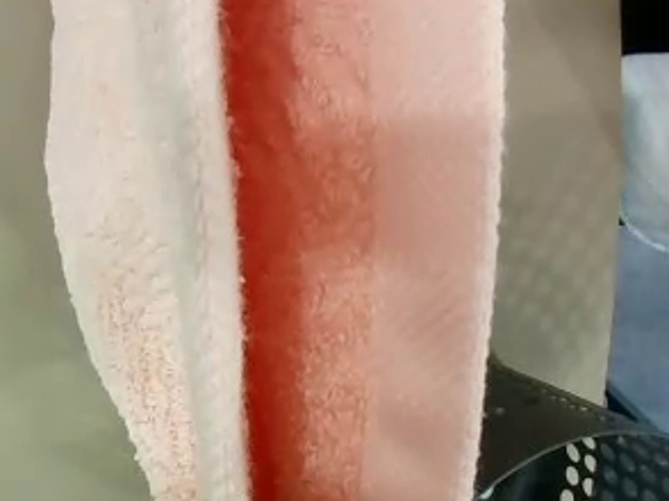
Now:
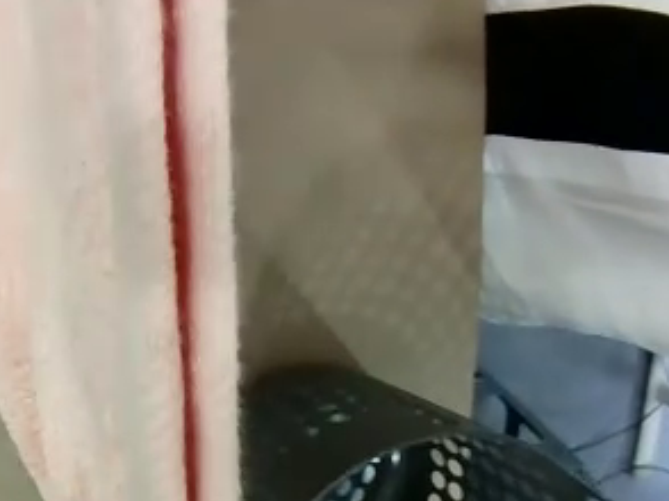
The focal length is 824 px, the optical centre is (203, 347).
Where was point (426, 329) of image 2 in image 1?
[562, 319]
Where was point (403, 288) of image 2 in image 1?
[541, 277]
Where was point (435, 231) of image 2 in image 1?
[573, 219]
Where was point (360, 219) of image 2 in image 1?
[500, 206]
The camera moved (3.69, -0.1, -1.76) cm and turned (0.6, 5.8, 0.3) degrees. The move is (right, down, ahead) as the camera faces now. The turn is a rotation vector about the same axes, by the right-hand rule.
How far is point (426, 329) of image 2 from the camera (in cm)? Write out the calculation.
Match in image 1: (562, 319)
Lens distortion: too large to triangulate
Estimated depth ~ 61.1 cm
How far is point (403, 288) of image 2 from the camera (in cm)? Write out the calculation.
Match in image 1: (541, 277)
Lens distortion: too large to triangulate
Estimated depth ~ 59.4 cm
